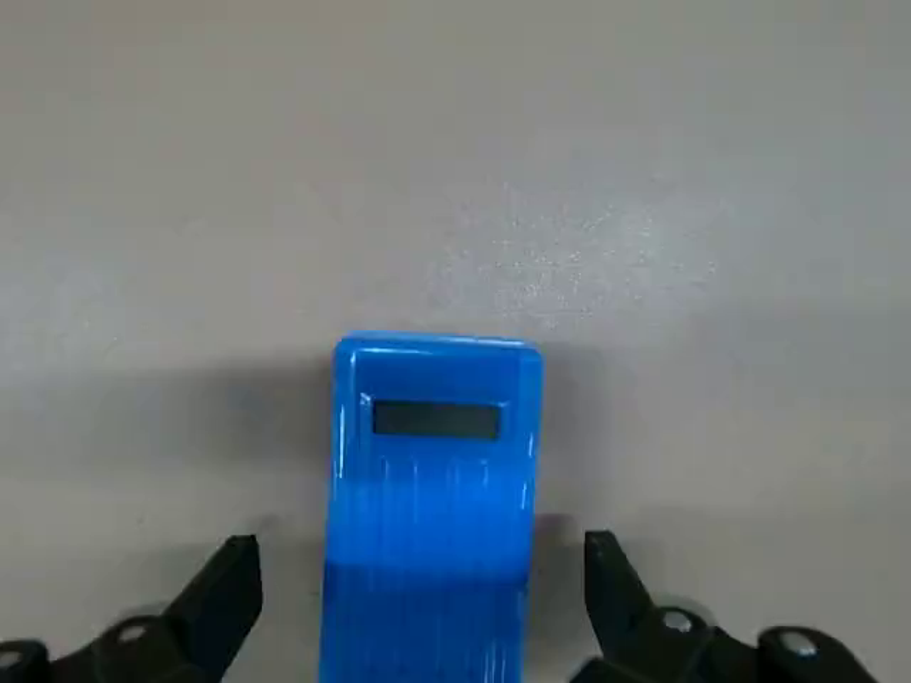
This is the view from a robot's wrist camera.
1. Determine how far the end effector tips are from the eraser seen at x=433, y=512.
About 2.9 cm
